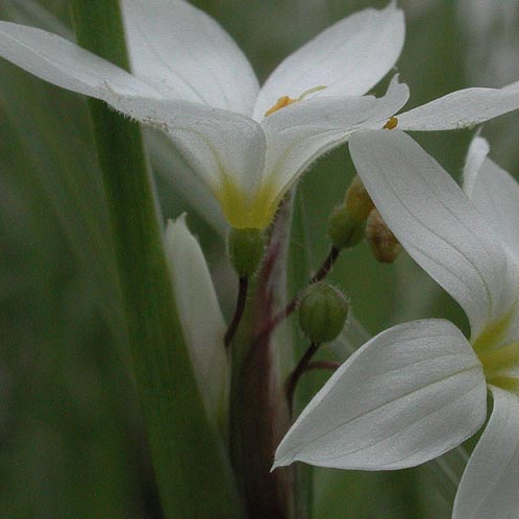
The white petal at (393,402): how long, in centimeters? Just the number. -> 1.1
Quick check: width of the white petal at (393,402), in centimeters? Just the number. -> 0.6
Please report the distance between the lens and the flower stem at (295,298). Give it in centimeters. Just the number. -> 7.7
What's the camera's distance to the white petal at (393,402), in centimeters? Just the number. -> 6.8
